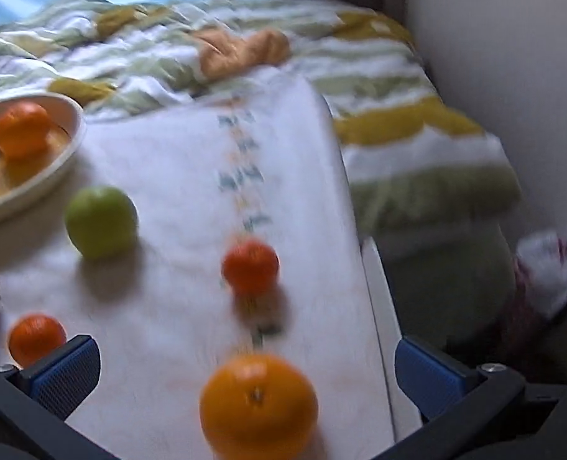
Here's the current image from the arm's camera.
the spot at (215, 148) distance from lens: 41.0 cm.
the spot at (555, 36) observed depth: 65.6 cm.
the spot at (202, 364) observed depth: 26.1 cm.
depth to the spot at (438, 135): 57.9 cm.
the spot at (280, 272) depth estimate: 31.1 cm.
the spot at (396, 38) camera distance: 105.5 cm.
